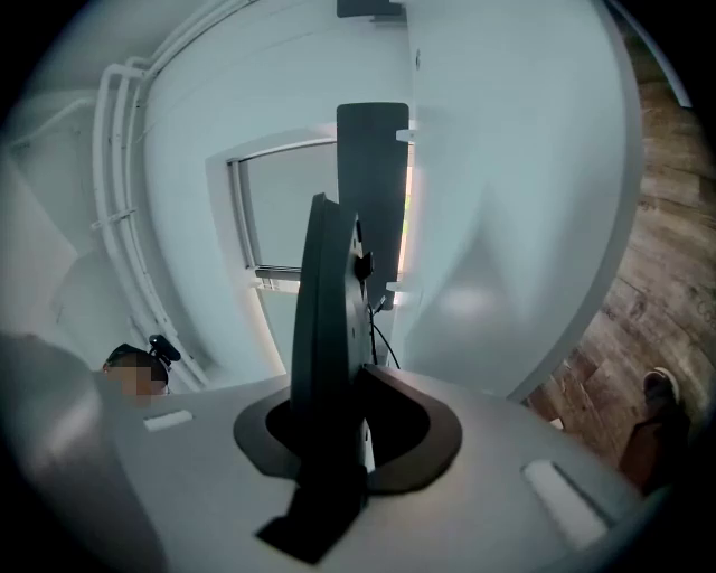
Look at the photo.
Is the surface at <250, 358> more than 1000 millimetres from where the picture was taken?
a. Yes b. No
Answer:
a
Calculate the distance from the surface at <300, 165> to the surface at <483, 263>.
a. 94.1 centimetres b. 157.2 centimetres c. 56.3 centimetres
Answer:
a
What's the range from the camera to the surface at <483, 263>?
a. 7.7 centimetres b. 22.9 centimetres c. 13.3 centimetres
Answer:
c
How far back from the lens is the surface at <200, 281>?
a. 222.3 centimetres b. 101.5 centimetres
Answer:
b
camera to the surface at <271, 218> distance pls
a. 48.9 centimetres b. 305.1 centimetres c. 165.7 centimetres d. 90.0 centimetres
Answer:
d
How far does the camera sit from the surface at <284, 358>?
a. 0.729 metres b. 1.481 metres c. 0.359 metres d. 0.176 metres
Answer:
b
